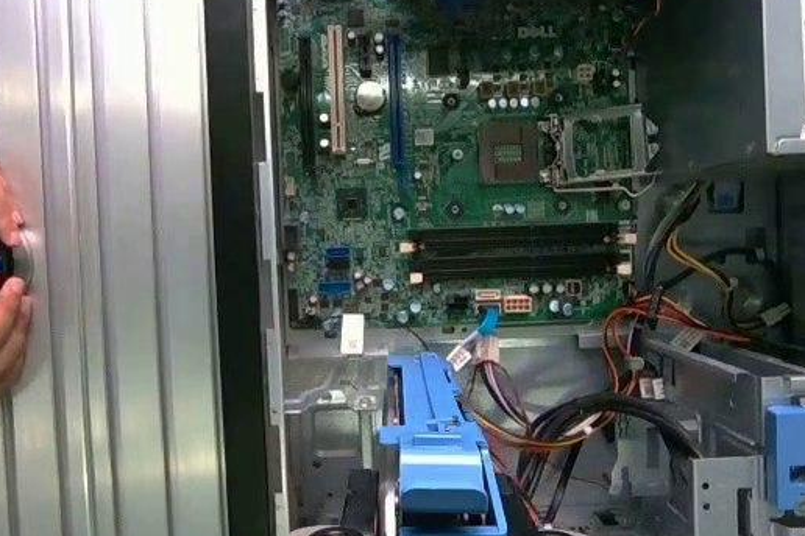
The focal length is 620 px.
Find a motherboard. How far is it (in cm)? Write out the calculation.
Location: (467, 147)
Opposite edges: (462, 7), (468, 321)
Span in the image = √((468 − 462)² + (321 − 7)²) = 314 px
Physical span ≈ 21.8 cm
Distance from the camera = focal length × physical span / span in the image = 620 × 21.8 / 314 = 43.0 cm
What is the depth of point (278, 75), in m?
0.426
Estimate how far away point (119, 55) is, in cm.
44.5
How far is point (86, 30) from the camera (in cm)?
44.4
